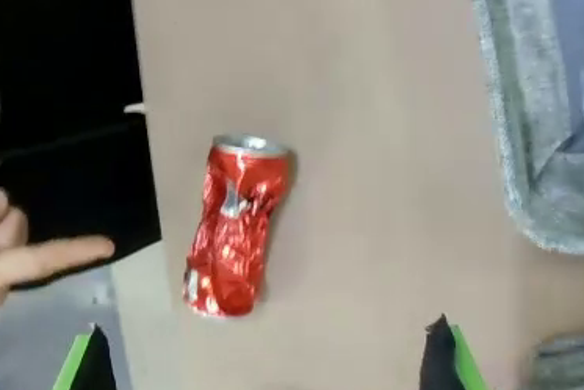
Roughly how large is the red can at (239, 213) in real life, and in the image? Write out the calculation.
Physical span ≈ 12.8 cm
Edge pixels: (218, 316), (255, 137)
Span in pixels = √((255 - 218)² + (316 - 137)²) = 183 px
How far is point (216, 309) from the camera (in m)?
0.386
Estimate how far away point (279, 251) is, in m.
0.404
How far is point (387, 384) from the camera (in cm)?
36.3
